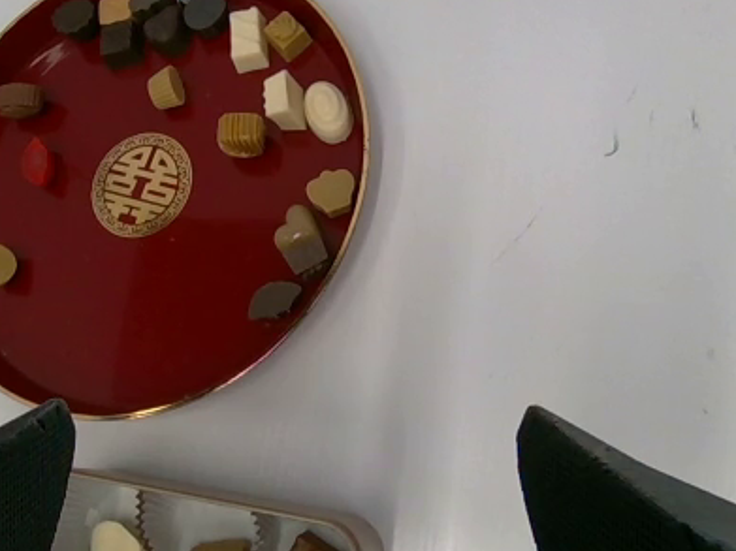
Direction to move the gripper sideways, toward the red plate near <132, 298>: left.
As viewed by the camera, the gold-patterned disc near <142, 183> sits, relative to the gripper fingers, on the left.
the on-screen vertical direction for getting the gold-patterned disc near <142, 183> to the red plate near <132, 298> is down
